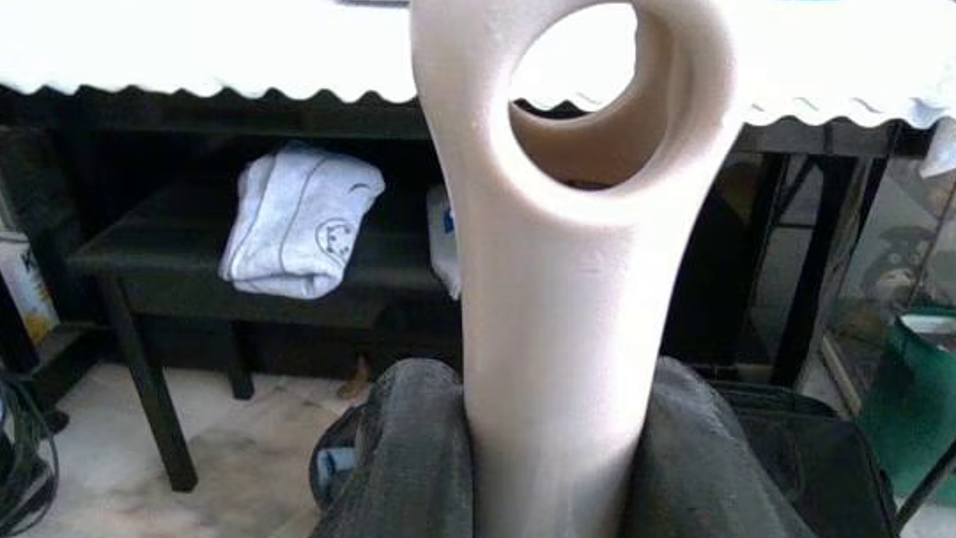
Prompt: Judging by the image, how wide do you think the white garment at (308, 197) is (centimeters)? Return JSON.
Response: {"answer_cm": 14.6}

